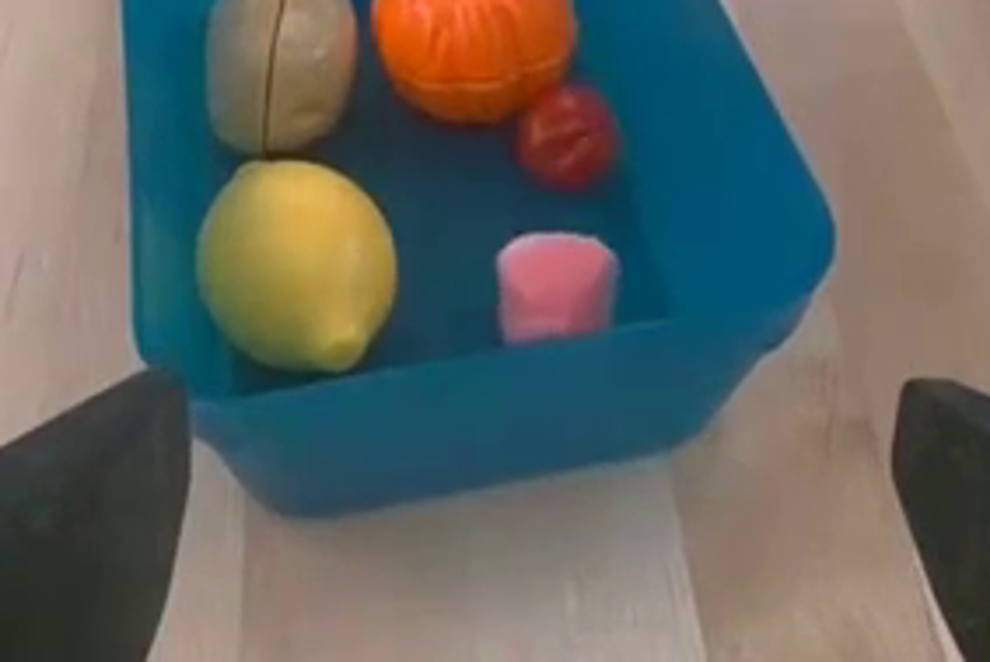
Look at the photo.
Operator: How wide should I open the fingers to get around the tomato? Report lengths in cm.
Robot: Around 2.4 cm.
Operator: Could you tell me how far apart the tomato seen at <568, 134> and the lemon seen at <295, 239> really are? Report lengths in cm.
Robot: Around 8.2 cm.
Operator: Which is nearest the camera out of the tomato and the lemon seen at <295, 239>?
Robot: The lemon.
